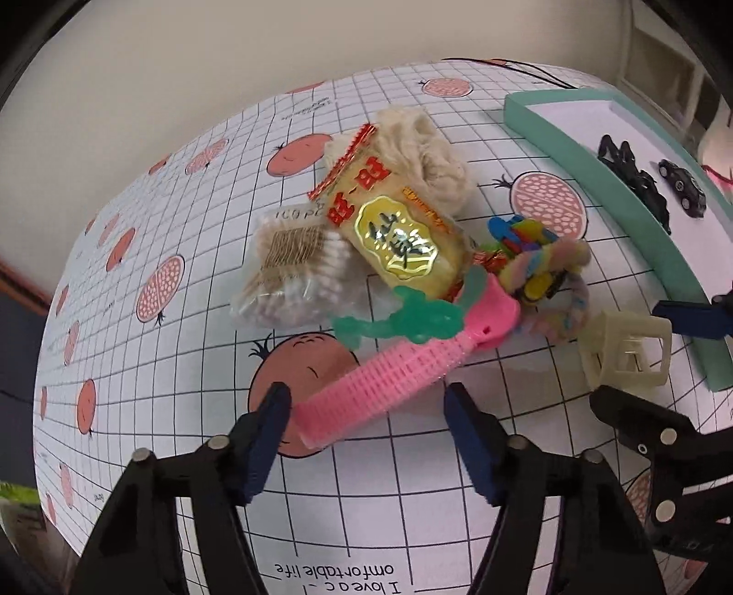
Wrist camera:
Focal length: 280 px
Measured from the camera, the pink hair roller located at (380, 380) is 0.11 meters away.
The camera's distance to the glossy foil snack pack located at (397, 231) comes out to 0.12 meters.
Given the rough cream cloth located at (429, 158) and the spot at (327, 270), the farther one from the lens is the rough cream cloth located at (429, 158).
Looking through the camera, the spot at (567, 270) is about 0.10 meters away.
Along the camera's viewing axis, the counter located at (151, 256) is 0.23 meters out.
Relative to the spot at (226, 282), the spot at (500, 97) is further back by 0.03 meters.
